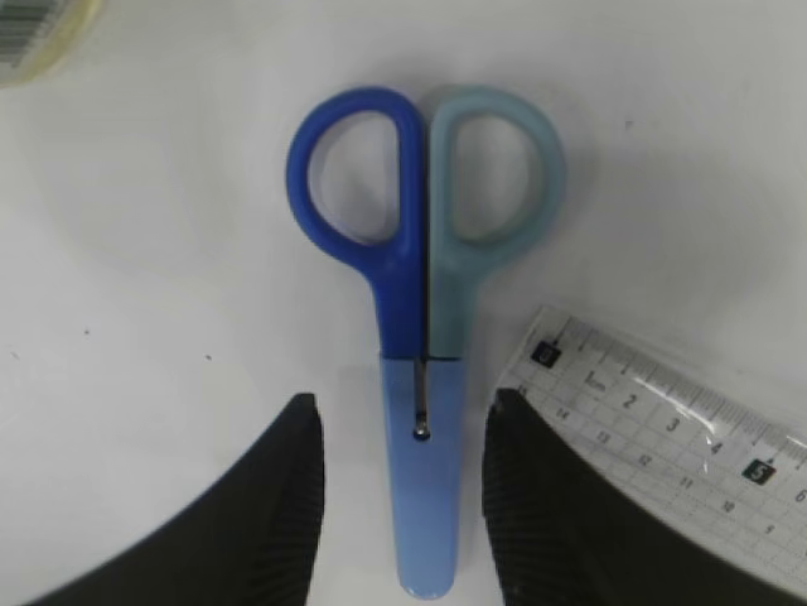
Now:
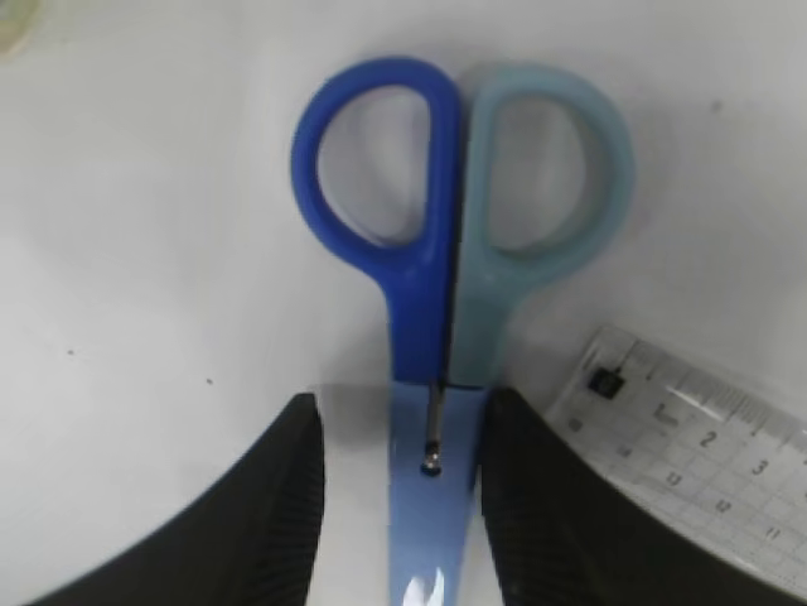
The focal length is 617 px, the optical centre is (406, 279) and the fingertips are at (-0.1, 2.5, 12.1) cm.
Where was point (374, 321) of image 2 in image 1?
[358, 307]
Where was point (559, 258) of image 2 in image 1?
[510, 245]
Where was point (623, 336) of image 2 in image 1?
[559, 314]
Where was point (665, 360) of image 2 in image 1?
[593, 334]
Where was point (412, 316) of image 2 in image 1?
[395, 302]
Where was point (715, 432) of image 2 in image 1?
[635, 395]
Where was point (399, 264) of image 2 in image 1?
[380, 258]
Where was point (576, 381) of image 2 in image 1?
[521, 353]
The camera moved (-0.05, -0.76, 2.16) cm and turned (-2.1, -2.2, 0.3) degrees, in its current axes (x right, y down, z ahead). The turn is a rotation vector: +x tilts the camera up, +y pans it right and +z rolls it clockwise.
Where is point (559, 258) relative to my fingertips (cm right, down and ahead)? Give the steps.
Same point in image 1: (510, 245)
Lens distortion: small
Corrected for the turn = (510, 245) rotated by (2.1, 2.2, -0.3) degrees = (535, 221)
Disparity in y = 221 − 258 = -37 px
Pixels from centre = 221 − 279 = -58 px
Depth = (focal length × move down − pixels from centre × move ahead) ÷ disparity = (617 × (-0.76) − (-58) × 2.16) ÷ (-37) = (-468.92 − (-125.28)) ÷ (-37) = -343.64 ÷ (-37) = 9.3 cm
Right of the camera = (x − centre x) × depth ÷ focal length = (559 − 406) × 9.3 ÷ 617 = 2.3 cm
Down from the camera = (y − centre y) × depth ÷ focal length = (258 − 279) × 9.3 ÷ 617 = -0.3 cm
Offset = (right, down, depth) − fingertips = (2.3, -0.3, 9.3) − (-0.1, 2.5, 12.1) = (2.4, -2.8, -2.8) cm
Between the fingers? no
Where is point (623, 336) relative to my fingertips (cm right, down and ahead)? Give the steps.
Same point in image 1: (559, 314)
Lens distortion: small
Corrected for the turn = (559, 314) rotated by (2.1, 2.2, -0.3) degrees = (584, 291)
Disparity in y = 291 − 336 = -45 px
Pixels from centre = 291 − 279 = 12 px
Depth = (focal length × move down − pixels from centre × move ahead) ÷ disparity = (617 × (-0.76) − 12 × 2.16) ÷ (-45) = (-468.92 − 25.92) ÷ (-45) = -494.84 ÷ (-45) = 11.0 cm
Right of the camera = (x − centre x) × depth ÷ focal length = (623 − 406) × 11.0 ÷ 617 = 3.9 cm
Down from the camera = (y − centre y) × depth ÷ focal length = (336 − 279) × 11.0 ÷ 617 = 1.0 cm
Offset = (right, down, depth) − fingertips = (3.9, 1.0, 11.0) − (-0.1, 2.5, 12.1) = (4.0, -1.5, -1.1) cm
Between the fingers? no
